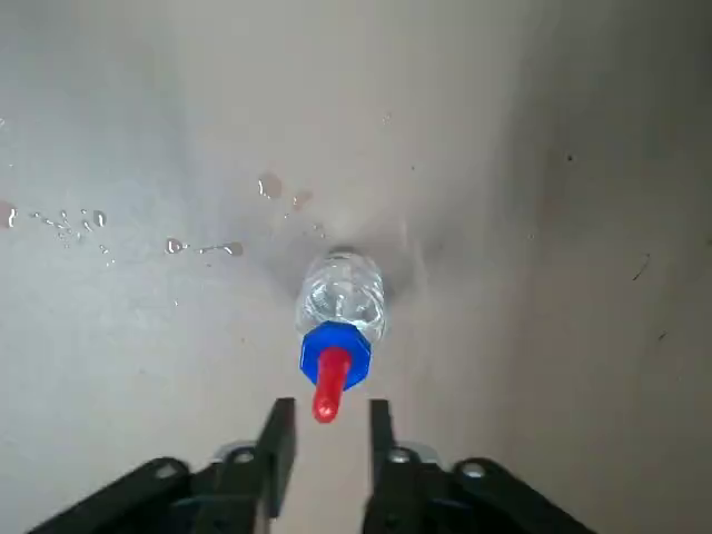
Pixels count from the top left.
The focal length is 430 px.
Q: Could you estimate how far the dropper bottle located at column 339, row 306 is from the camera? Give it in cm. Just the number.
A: 23.3
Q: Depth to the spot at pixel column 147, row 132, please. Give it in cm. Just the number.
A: 28.4
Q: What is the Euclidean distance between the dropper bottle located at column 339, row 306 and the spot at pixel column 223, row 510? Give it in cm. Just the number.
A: 15.4
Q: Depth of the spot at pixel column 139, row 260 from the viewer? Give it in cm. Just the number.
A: 31.2
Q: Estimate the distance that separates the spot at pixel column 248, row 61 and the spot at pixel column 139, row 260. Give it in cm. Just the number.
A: 15.9
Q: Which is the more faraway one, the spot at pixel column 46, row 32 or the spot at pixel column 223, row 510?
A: spot at pixel column 46, row 32
